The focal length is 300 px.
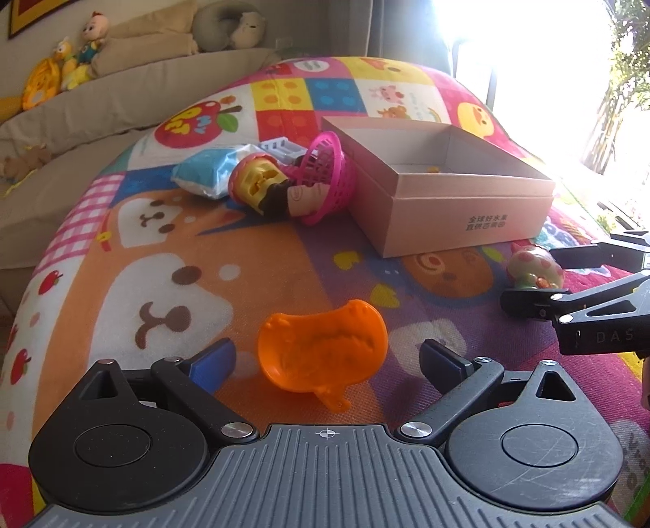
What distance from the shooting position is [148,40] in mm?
811

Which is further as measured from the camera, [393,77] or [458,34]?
[458,34]

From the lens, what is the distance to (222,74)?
954 millimetres

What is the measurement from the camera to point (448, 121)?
0.558 metres

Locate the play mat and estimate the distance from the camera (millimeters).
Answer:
(203, 260), 224 millimeters

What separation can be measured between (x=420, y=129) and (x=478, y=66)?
2985 millimetres

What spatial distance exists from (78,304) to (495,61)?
324.5 cm

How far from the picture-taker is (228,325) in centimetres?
17.6

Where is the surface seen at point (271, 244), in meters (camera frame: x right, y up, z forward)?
(-0.044, 0.020, 0.244)

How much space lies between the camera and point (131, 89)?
86.8 cm

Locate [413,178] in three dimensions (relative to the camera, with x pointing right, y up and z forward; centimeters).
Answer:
(6.0, 6.2, 19.7)

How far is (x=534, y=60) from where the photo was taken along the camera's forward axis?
5.451ft

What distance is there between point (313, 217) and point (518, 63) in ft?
9.717

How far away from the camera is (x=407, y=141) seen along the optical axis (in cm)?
38.4

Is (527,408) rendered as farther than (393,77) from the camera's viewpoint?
No

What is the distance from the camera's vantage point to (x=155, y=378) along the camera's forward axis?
8.0cm

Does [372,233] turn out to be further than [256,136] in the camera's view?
No

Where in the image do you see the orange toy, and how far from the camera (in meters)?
[323,352], 0.134 meters

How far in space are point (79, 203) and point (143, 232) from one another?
15.9 centimetres
